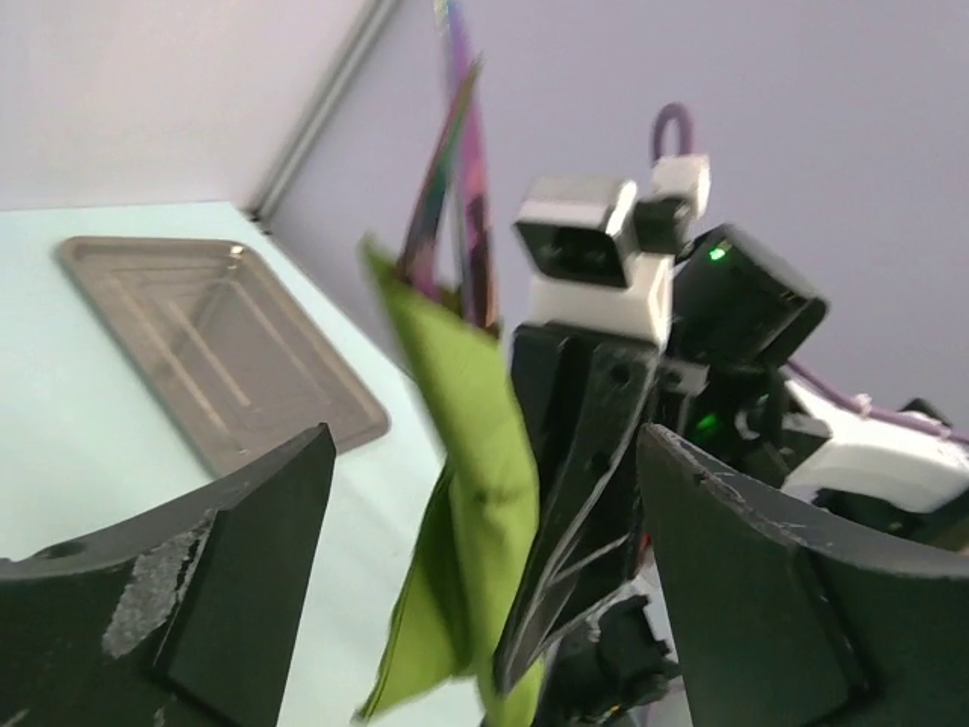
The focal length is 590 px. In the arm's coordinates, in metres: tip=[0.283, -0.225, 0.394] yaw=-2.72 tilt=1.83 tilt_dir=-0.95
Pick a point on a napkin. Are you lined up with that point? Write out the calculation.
Napkin: pixel (471, 485)
Where the gripper would land, going straight down: (478, 442)
Gap right in the picture ≈ 0.007 m
Gap up in the picture ≈ -0.002 m
Picture right, in the arm's axes = (cos(yaw), sin(yaw)) = (cos(-2.72), sin(-2.72)) = (-0.912, -0.409)
Picture up, in the arm's axes = (-sin(yaw), cos(yaw)) = (0.409, -0.912)
Move = gap right × picture right + gap up × picture up = 0.007 × (-0.912, -0.409) + (-0.002) × (0.409, -0.912) = (-0.007, -0.001) m
New position = tip + move = (0.283, -0.225) + (-0.007, -0.001) = (0.276, -0.226) m
Length of the move = √((-0.007)² + (-0.001)²) = 0.007 m
Lined up (within 0.02 m)? 0.007 < 0.02, so yes
